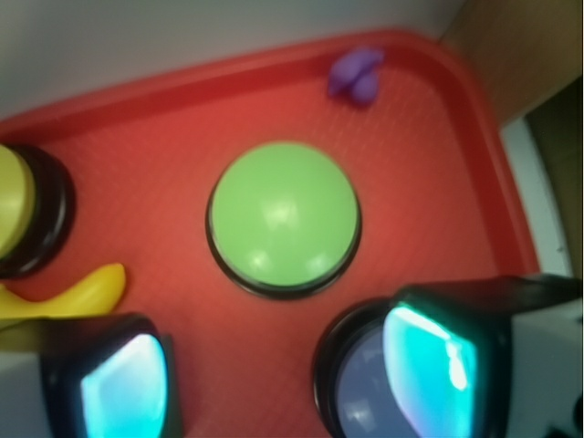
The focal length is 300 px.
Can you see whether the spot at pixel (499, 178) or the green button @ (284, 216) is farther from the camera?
the spot at pixel (499, 178)
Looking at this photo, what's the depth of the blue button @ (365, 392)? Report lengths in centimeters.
13.4 centimeters
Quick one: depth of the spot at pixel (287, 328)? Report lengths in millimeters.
169 millimeters
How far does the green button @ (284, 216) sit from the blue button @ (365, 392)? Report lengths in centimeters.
8.9 centimeters
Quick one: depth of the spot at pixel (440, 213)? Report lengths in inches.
7.0 inches
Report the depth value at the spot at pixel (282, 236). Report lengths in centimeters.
14.1 centimeters
